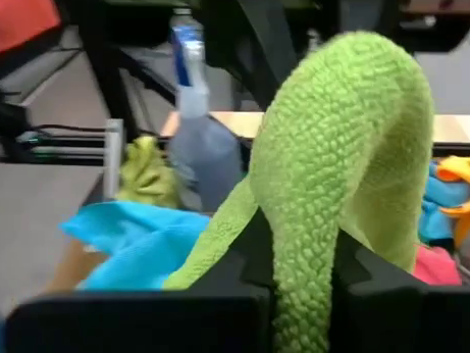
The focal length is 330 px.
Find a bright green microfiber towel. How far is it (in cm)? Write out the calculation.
Location: (342, 149)
Edge pixels: (277, 293), (414, 62)
Span in the image = sqrt((414 - 277)^2 + (293 - 62)^2) = 269 px
Actual span: about 6.0 cm
Distance = focal length * actual span / span in the image = 330 * 6.0 / 269 = 7.4 cm
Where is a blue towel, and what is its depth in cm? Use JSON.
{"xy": [112, 231], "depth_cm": 40.8}
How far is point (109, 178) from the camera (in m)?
0.539
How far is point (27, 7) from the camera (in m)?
2.803
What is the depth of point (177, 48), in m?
0.364
